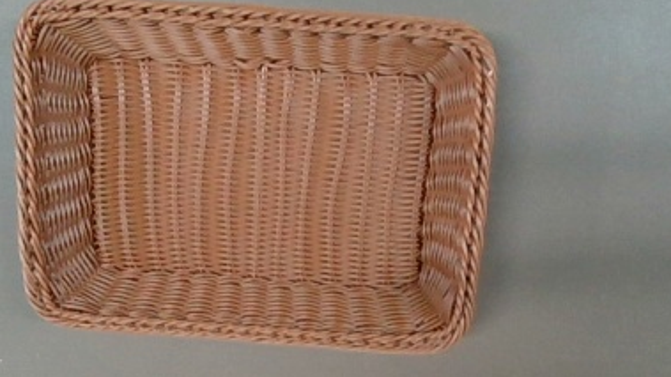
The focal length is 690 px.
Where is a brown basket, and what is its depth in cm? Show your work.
Location: (257, 174)
Edge pixels: (19, 157), (485, 190)
Apparent size = sqrt((485 - 19)**2 + (190 - 157)**2) = 467 px
True size ~ 34.3 cm
Distance from the camera = focal length * true size / apparent size = 690 * 34.3 / 467 = 50.7 cm
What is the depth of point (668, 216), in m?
0.567
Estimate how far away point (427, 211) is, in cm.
55.7
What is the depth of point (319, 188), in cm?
56.0
